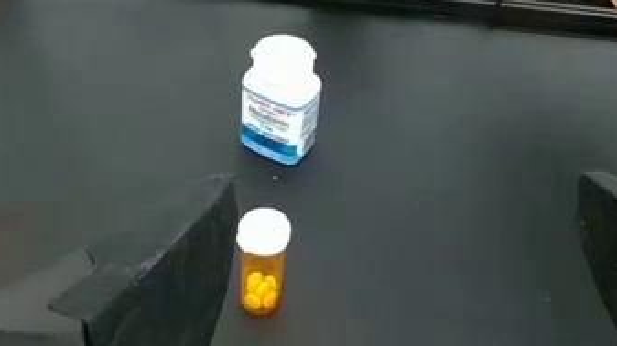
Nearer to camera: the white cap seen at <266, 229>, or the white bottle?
white cap
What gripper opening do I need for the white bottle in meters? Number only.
0.05
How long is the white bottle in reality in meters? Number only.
0.09
